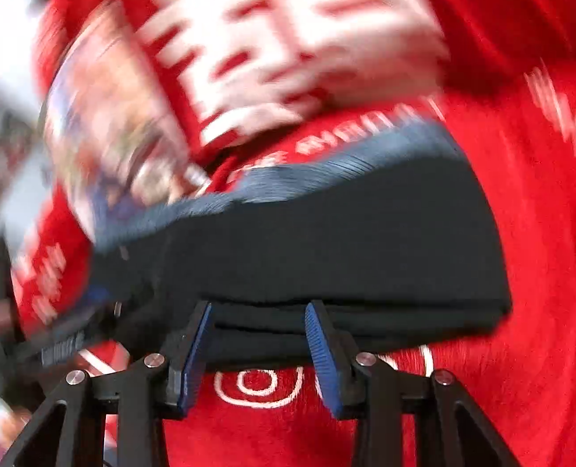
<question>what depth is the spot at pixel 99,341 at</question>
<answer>13.4 cm</answer>
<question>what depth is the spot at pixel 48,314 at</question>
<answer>41.2 cm</answer>
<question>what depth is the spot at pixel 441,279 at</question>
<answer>16.4 cm</answer>
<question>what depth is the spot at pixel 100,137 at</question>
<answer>31.9 cm</answer>
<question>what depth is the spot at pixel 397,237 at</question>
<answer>19.3 cm</answer>
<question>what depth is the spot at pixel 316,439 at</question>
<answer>15.4 cm</answer>
